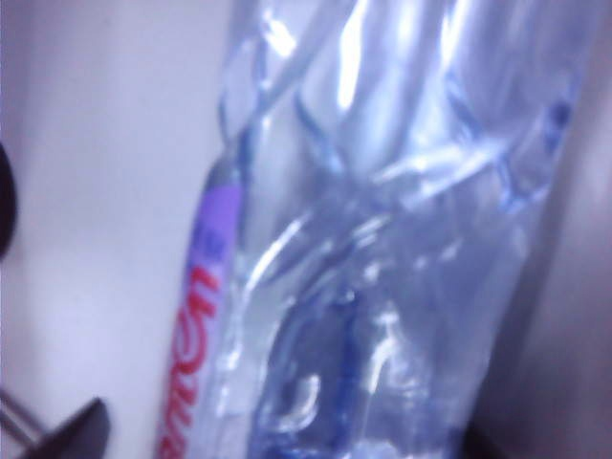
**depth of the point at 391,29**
10 centimeters

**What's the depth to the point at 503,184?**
9 centimeters

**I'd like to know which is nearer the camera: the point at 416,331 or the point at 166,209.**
the point at 416,331

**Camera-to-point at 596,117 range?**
9 centimeters

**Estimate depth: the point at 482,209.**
10 centimeters

